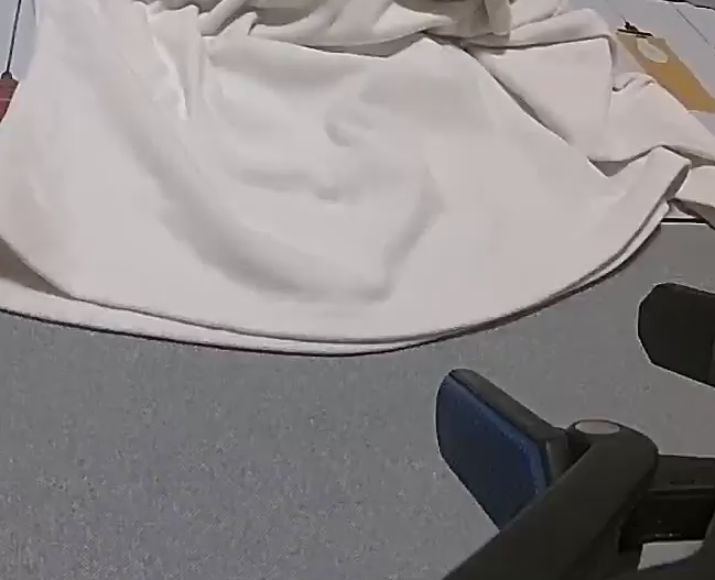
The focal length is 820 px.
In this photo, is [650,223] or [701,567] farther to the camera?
[650,223]

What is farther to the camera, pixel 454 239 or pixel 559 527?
pixel 454 239

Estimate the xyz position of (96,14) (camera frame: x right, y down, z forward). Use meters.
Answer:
(-0.162, -0.172, 0.475)

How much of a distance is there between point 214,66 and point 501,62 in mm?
193

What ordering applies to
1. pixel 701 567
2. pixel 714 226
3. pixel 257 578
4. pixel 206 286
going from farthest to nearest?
pixel 714 226 → pixel 206 286 → pixel 257 578 → pixel 701 567

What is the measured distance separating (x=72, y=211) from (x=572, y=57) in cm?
35.1

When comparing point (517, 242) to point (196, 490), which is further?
point (517, 242)

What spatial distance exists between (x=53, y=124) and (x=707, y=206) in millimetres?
402

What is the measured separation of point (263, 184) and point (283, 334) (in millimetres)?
96

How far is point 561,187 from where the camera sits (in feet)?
1.551

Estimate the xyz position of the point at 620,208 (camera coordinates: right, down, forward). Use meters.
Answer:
(0.155, -0.044, 0.464)

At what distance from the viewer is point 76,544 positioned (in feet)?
0.886

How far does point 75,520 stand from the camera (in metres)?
0.276

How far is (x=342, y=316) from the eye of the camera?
1.201 feet

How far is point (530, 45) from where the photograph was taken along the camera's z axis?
54.7cm

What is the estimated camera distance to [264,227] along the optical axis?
0.387 m

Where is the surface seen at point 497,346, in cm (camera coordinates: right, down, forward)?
(6.7, 2.7, 38.7)

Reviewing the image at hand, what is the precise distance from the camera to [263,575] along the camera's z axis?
0.928ft

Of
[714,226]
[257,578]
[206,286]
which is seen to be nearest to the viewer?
[257,578]

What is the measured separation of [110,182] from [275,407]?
14.3 cm

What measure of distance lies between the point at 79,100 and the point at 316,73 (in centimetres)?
14.0

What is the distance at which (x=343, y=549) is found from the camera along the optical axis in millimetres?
298

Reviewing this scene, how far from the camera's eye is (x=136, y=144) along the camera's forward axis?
408 mm
